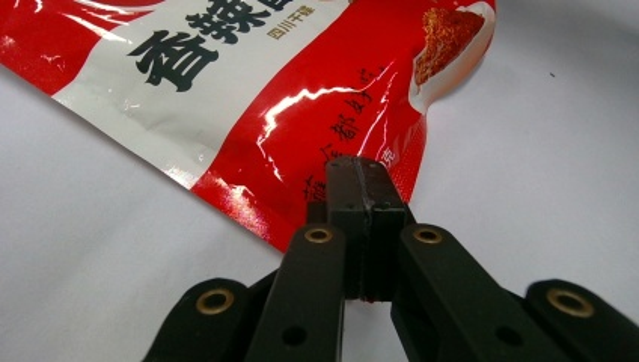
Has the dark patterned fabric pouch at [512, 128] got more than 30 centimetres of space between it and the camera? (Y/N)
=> There isn't a dark patterned fabric pouch in this view.
